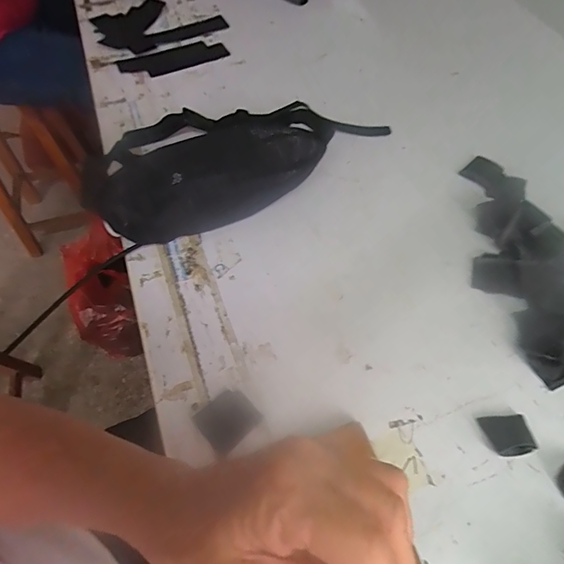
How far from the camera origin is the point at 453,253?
515 mm

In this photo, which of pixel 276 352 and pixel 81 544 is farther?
pixel 276 352

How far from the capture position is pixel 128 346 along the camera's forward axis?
1.237 metres

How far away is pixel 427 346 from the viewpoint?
45.0 centimetres

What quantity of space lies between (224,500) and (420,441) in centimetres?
29.9

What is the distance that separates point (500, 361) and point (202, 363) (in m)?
0.323

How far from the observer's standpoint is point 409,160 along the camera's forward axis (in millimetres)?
605

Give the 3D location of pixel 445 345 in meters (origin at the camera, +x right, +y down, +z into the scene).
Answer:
(0.181, 0.071, 0.452)

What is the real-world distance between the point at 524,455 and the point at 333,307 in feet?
0.774

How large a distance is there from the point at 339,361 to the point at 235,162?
0.884ft

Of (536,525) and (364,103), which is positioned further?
(364,103)

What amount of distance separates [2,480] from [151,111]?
22.59 inches

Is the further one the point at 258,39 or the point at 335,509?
the point at 258,39

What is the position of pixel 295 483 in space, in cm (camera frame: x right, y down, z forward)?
(0.5, 7.2, 14.5)

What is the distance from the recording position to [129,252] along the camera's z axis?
0.505 metres

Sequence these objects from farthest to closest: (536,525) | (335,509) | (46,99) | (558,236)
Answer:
(46,99)
(558,236)
(536,525)
(335,509)

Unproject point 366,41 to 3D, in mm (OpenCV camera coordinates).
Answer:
(164, -469, 791)

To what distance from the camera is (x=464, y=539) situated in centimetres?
35.7

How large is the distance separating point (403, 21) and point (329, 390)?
833mm

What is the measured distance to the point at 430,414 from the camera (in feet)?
1.348

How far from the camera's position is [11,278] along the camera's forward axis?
150.8 cm

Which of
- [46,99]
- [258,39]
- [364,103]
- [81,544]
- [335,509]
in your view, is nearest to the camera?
[335,509]

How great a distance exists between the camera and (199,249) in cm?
51.1
